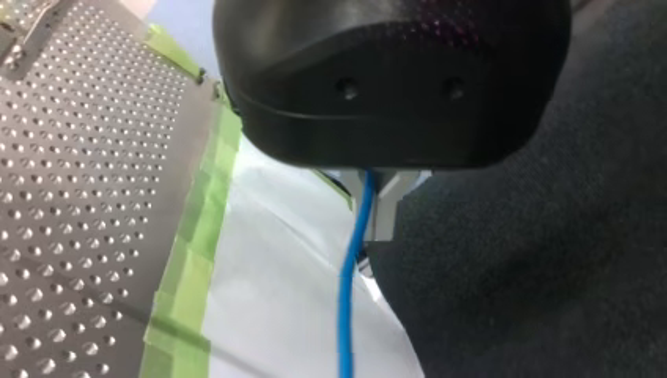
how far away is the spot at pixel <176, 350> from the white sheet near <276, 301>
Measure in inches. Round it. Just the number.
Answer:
6
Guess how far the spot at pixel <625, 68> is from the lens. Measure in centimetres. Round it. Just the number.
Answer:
63
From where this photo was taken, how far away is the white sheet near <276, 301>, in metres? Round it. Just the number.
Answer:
0.47
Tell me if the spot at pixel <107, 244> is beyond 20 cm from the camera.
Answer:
yep
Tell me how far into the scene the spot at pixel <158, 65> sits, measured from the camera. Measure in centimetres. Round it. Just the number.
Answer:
59
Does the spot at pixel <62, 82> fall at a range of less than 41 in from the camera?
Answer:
yep
